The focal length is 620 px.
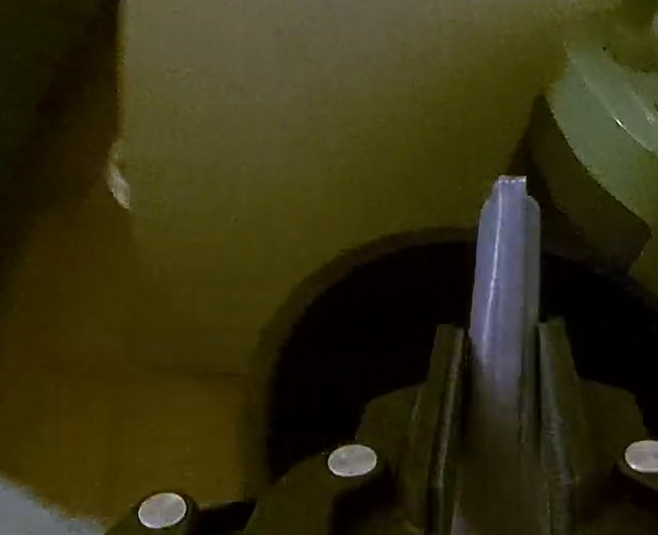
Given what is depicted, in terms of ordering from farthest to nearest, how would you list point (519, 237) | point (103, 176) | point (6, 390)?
1. point (103, 176)
2. point (6, 390)
3. point (519, 237)

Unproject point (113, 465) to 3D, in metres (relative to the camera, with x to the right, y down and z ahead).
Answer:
(-0.284, 0.250, 0.727)

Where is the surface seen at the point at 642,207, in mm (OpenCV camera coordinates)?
(192, -35, 344)

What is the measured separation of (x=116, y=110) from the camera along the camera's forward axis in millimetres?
1133

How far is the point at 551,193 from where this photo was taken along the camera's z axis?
16.80 inches

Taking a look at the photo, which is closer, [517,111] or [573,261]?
[573,261]

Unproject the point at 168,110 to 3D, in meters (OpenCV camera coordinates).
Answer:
(-0.148, -0.131, 0.524)

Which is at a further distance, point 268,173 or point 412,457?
point 268,173

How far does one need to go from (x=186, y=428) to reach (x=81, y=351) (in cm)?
18.6

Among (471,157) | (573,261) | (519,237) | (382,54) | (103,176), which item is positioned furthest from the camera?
(103,176)

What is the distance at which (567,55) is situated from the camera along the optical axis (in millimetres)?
395

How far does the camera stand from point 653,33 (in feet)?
1.338

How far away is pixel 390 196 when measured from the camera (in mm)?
602

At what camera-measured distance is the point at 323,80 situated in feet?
1.651

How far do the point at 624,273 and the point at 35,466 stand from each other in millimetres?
712

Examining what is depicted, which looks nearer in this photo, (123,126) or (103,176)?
(123,126)

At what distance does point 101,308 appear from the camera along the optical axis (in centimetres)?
87.2

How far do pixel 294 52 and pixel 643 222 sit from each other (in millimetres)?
302

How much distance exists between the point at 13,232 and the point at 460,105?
766mm

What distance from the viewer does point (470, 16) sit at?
0.456m

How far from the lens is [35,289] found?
86.7 cm

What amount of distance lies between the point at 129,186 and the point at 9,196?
0.526m

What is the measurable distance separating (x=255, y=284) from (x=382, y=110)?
0.267 metres
